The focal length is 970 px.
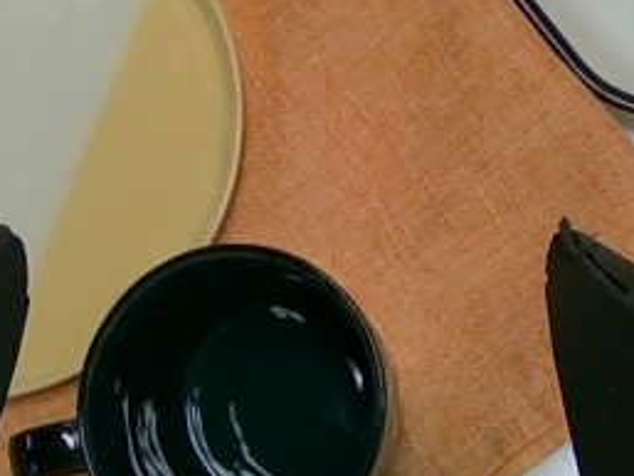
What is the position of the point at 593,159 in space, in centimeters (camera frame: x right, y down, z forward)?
(9.6, -2.8, 33.4)

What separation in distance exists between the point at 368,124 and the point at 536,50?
6.7 centimetres

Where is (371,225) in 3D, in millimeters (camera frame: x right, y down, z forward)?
(20, -5, 358)

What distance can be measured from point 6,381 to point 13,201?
24.4 centimetres

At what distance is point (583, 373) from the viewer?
0.132 m

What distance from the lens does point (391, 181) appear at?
1.174ft

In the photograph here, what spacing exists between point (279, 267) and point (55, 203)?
0.130 meters

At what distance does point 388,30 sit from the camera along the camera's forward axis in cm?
36.2

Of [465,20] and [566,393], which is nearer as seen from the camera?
[566,393]

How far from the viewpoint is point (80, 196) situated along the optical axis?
37.1 cm

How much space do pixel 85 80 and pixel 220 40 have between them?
57 mm

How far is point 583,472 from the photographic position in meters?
0.134

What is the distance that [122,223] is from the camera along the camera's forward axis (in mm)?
366

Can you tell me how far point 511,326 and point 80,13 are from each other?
208mm

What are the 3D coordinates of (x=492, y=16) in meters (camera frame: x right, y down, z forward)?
(0.064, -0.081, 0.347)

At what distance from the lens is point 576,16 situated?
36.6 cm

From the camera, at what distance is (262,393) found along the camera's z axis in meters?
0.348

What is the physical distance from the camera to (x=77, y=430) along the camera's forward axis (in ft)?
0.976

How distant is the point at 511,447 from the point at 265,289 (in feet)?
0.316
